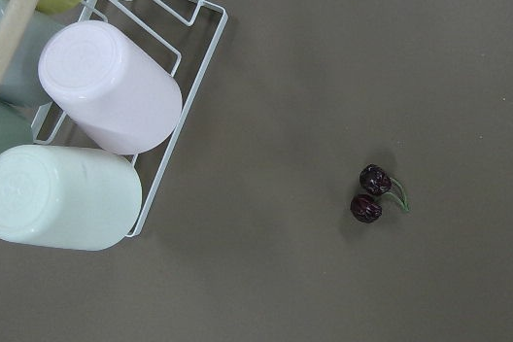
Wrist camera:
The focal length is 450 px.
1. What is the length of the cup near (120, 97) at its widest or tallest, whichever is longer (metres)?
Roughly 0.10 m.
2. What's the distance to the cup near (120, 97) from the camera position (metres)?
Approximately 0.28 m.
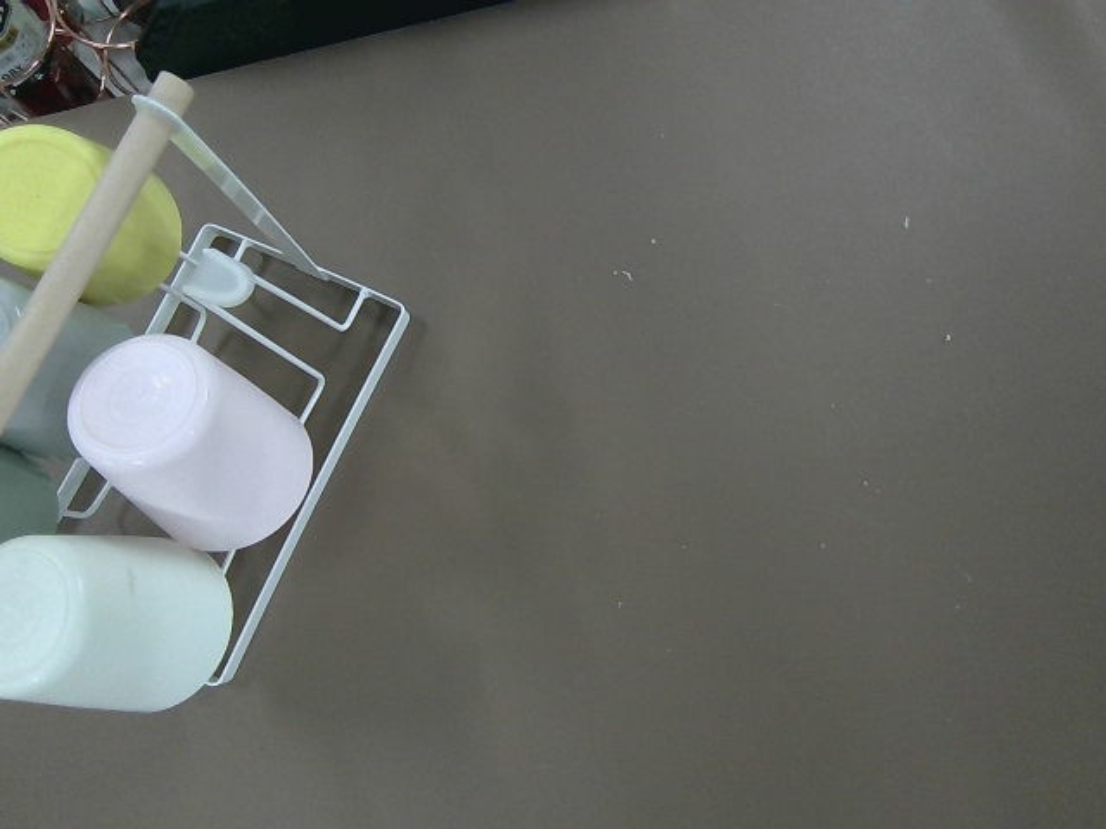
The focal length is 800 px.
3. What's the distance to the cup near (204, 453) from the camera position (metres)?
Approximately 0.30 m.
